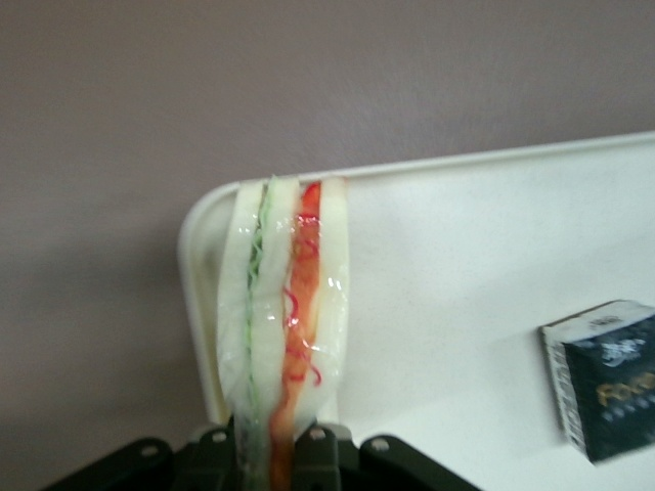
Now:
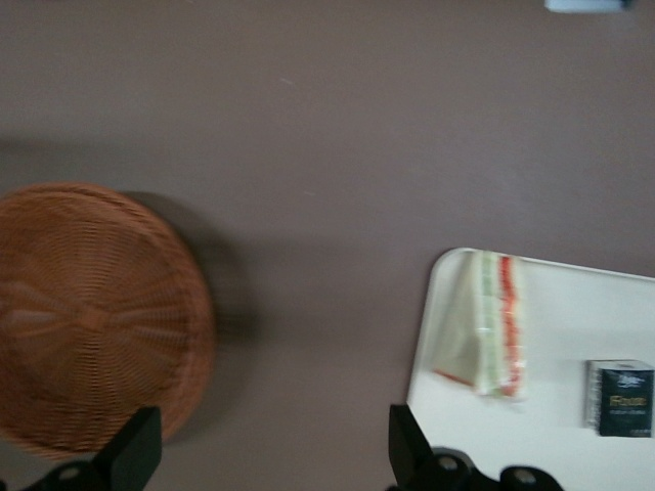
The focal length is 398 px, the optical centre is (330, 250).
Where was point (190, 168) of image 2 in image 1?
out of view
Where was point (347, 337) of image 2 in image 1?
[79, 428]
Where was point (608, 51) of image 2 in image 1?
out of view
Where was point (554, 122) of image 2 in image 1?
out of view
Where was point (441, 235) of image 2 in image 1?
[192, 174]
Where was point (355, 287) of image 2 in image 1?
[58, 329]
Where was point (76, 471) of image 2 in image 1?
on the gripper
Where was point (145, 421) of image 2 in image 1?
on the gripper
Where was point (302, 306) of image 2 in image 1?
out of view
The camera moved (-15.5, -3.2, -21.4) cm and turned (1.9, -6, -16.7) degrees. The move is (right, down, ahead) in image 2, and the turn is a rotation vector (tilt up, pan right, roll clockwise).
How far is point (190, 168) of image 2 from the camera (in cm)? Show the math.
In image 1: out of view, so can't triangulate
Estimated depth ≈ 43.3 cm
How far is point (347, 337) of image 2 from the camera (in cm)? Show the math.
In image 1: (79, 428)
Lens distortion: small
With the camera's turn undone = (79, 428) rotated by (-1.9, 6, 16.7) degrees = (92, 362)
Parallax in x = 92 − 347 = -255 px
Pixels from centre = 92 − 330 = -238 px
Depth = (focal length × move right − pixels from centre × move ahead) / parallax = (398 × (-15.5) − (-238) × (-21.4)) / (-255) = (-6169 − 5093.2) / (-255) = -11262.2 / (-255) = 44.2 cm
